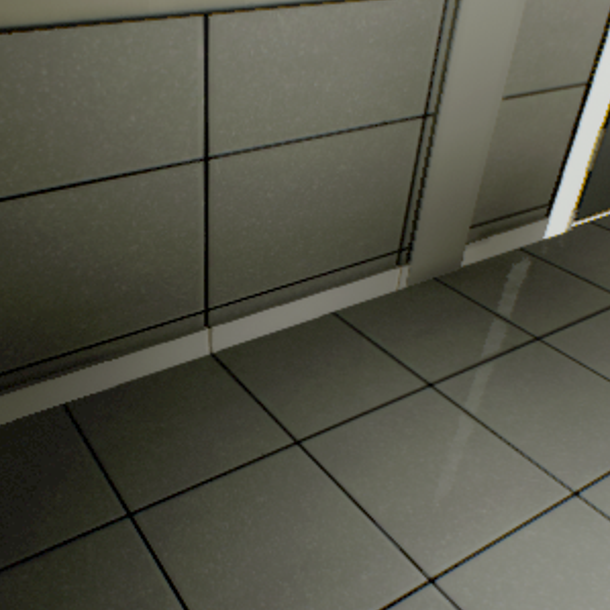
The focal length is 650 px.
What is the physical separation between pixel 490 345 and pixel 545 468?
555 millimetres

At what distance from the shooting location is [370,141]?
2.13 meters

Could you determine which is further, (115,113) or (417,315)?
(417,315)

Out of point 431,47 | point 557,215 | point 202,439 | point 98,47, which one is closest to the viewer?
point 98,47

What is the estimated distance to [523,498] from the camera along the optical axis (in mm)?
1708

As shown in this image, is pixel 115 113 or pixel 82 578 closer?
pixel 82 578

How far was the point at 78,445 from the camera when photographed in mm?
1696

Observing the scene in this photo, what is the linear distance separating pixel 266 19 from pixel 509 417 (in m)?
1.29

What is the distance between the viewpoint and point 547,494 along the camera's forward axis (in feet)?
5.67

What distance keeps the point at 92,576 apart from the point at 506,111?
6.77 ft

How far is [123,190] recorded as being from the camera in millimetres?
1666

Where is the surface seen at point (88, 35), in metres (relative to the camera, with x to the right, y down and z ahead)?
(-0.49, -0.60, 1.44)

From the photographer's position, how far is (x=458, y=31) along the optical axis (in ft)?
6.92

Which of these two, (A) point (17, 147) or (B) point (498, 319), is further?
(B) point (498, 319)

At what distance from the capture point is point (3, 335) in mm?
1635

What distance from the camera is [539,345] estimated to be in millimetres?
2306

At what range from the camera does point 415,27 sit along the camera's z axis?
2.02m

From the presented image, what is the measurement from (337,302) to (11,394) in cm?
116

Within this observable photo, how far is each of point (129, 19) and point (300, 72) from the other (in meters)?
0.55

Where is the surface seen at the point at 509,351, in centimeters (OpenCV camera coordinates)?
(65, 16, 226)

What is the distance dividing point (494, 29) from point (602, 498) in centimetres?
144

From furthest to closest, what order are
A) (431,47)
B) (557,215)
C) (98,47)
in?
(557,215), (431,47), (98,47)

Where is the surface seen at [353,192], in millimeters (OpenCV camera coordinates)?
(144, -361, 2192)
